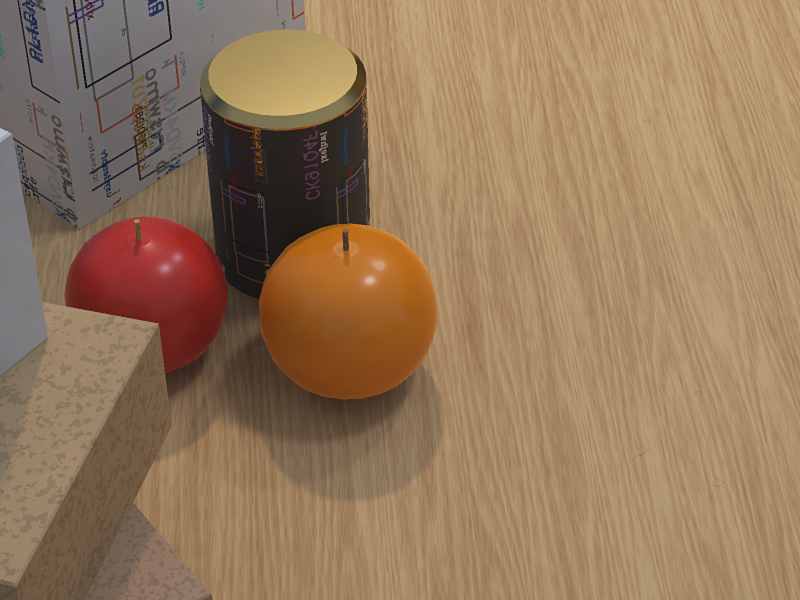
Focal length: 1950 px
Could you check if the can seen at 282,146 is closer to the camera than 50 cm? no
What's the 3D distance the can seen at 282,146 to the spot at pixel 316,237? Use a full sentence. The real-world distance between the can seen at 282,146 and the spot at pixel 316,237 is approximately 4.3 cm.
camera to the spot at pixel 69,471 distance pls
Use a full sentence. In camera coordinates, the spot at pixel 69,471 has a depth of 67.7 cm.
